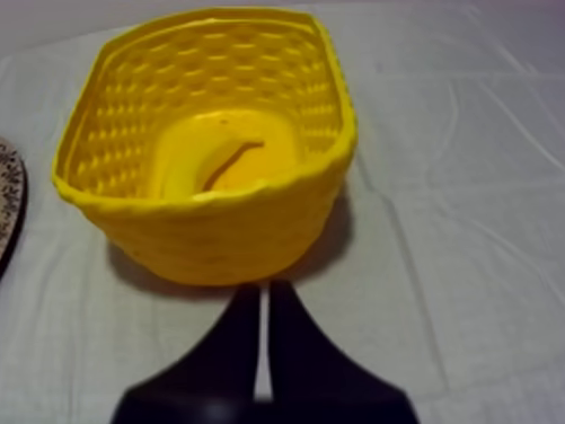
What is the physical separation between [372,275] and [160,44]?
0.853 feet

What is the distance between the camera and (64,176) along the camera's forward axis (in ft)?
0.776

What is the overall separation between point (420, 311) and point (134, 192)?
0.229 metres

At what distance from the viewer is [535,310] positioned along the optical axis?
27.3 cm

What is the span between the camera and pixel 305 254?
315 mm

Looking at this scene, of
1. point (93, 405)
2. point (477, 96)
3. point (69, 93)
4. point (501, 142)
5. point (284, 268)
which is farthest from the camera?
point (69, 93)

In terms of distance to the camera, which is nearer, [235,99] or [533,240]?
[533,240]

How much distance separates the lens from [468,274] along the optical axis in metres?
0.298

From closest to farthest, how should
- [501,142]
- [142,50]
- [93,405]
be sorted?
[93,405]
[142,50]
[501,142]

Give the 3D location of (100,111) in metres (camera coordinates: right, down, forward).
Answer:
(-0.137, -0.076, 0.305)

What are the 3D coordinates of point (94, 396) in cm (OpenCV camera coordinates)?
(-12.2, 12.0, 24.8)

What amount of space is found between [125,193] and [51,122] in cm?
20.6

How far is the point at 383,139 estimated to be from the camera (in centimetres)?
39.3

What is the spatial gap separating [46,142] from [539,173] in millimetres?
497

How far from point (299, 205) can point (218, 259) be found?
0.060 m

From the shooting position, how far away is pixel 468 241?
1.037 feet

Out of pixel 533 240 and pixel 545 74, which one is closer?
pixel 533 240

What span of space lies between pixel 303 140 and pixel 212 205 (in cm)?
17.7

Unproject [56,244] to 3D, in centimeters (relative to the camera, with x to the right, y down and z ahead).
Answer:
(-18.7, 2.7, 32.9)

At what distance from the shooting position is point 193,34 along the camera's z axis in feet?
1.172

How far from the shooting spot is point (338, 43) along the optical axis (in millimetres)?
510

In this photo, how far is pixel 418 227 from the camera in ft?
1.071

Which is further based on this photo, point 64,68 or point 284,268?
point 64,68
